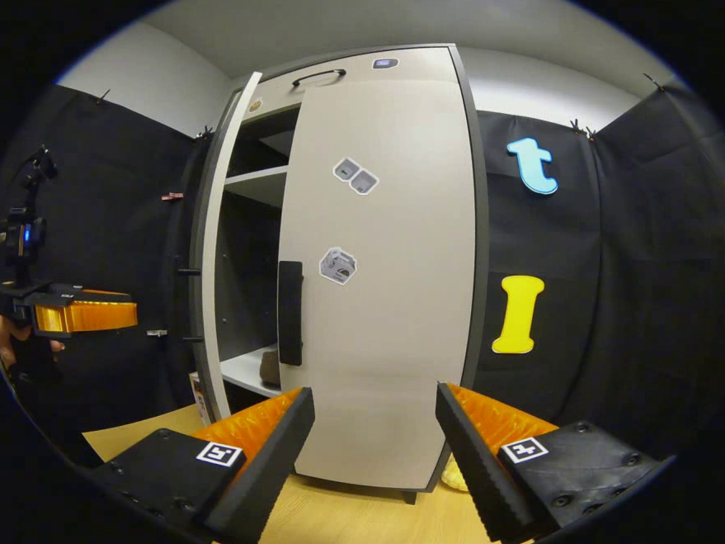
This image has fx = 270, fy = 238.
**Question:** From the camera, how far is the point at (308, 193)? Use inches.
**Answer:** Roughly 12.4 inches

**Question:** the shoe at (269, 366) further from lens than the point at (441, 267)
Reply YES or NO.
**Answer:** YES

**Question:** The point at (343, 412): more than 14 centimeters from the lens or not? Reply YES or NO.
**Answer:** YES

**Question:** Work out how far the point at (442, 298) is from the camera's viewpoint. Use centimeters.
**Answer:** Roughly 29.9 centimeters

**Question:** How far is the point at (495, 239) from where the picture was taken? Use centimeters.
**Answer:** Roughly 83.9 centimeters

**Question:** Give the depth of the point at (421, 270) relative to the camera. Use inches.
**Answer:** Roughly 11.9 inches

